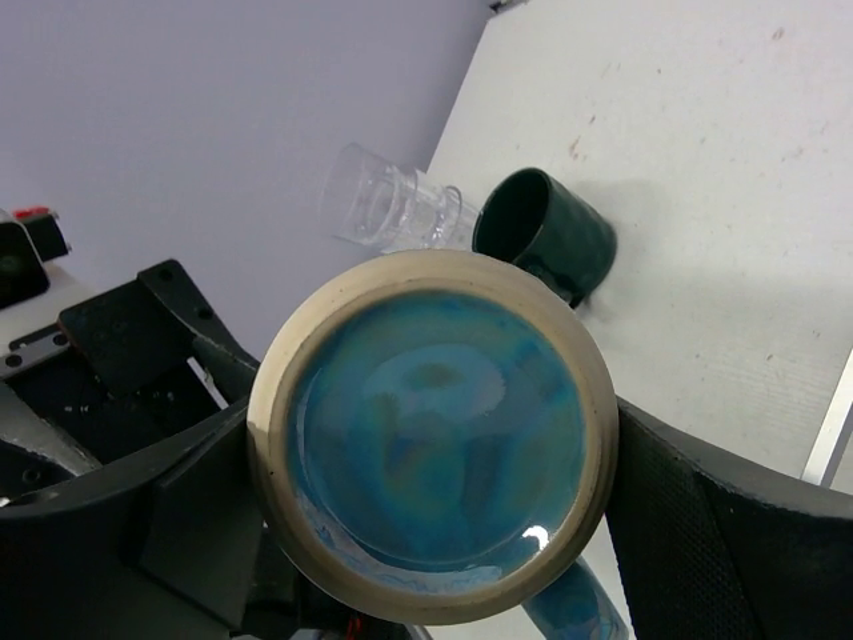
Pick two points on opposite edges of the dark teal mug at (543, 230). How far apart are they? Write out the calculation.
Physical size: about 11.6 cm
Endpoints: (488, 199), (609, 268)
Size in pixels = sqrt((609 - 488)^2 + (268 - 199)^2) = 139 px
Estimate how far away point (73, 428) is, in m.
0.233
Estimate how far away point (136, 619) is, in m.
0.076
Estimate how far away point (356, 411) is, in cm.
11.0
